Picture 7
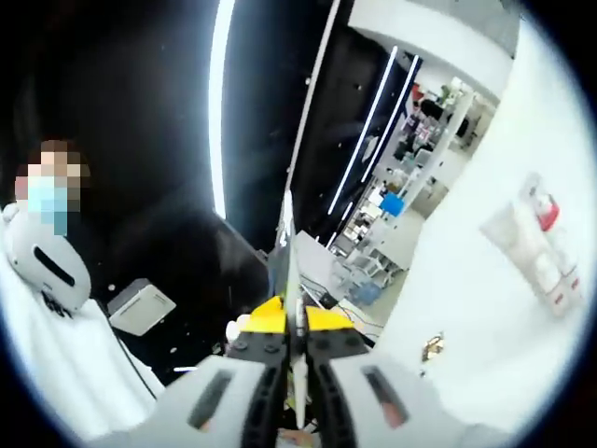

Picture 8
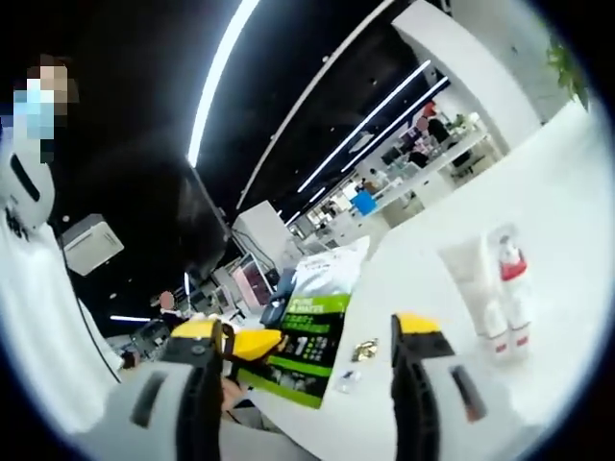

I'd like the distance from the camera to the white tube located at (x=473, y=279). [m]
0.16
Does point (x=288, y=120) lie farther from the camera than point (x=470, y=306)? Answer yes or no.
Yes.
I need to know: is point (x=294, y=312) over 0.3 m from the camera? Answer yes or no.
No.
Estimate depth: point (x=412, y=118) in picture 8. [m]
4.59
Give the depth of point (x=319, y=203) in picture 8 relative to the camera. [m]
5.15
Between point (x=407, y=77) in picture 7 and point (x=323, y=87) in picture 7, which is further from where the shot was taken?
point (x=407, y=77) in picture 7
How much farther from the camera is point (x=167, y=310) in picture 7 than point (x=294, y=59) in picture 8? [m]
0.65
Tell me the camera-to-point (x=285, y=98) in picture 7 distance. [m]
2.16
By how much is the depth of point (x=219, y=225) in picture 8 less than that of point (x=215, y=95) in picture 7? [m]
0.67
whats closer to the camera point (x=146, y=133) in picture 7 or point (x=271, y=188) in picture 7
point (x=146, y=133) in picture 7
